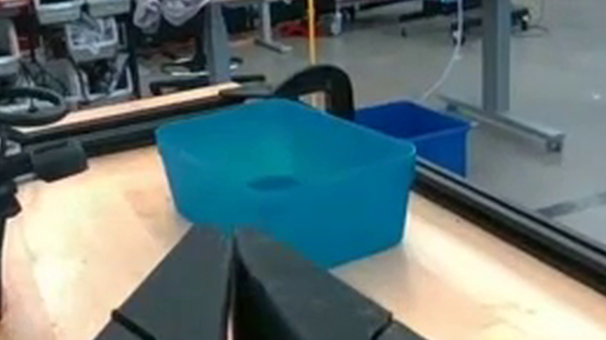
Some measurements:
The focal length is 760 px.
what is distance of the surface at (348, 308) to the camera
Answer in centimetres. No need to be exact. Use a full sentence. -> From where the picture was taken, the surface at (348, 308) is about 8 centimetres away.
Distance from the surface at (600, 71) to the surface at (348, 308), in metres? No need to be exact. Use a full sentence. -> The straight-line distance between the surface at (348, 308) and the surface at (600, 71) is 4.13 metres.
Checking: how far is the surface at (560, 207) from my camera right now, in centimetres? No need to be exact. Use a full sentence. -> From the viewpoint of this photo, the surface at (560, 207) is 256 centimetres away.
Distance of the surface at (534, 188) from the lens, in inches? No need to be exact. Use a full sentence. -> Measured from the camera, the surface at (534, 188) is 106 inches away.
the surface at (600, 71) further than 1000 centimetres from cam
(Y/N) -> N
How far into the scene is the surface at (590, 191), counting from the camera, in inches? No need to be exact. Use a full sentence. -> The surface at (590, 191) has a depth from the camera of 105 inches.
